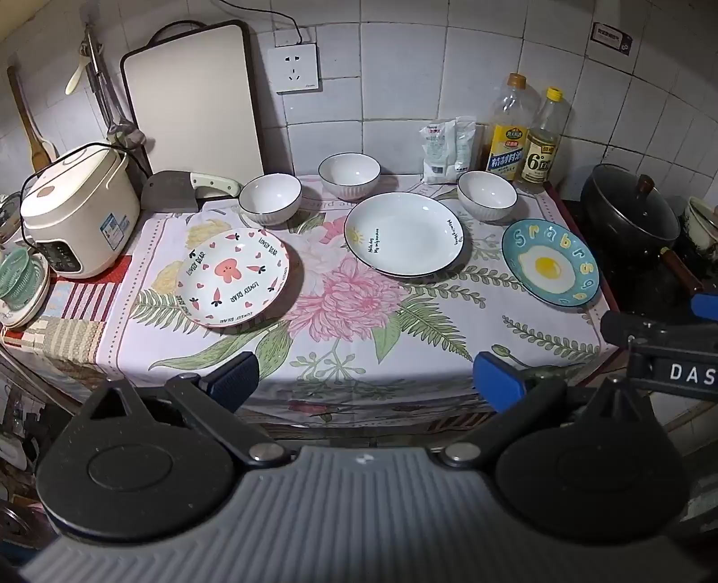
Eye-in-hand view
- closer one? point (x=583, y=172) / the white plate near (x=405, y=233)
= white plate near (x=405, y=233)
- How far is point (x=389, y=270) from where the picture was taken? (in mm) Digits only.
= 531
- Say which is more distant from the camera: the egg plate near (x=551, y=262) or point (x=353, y=128).
= point (x=353, y=128)
- What's the camera depth reading for the pink bear plate near (x=232, y=276)? (in mm) Digits only.
= 531
- Which would the camera see as farther away: point (x=564, y=93) or point (x=543, y=36)?
= point (x=564, y=93)
- Could you estimate how far point (x=124, y=228) is from the camera? (in mm) Digits only.
= 566
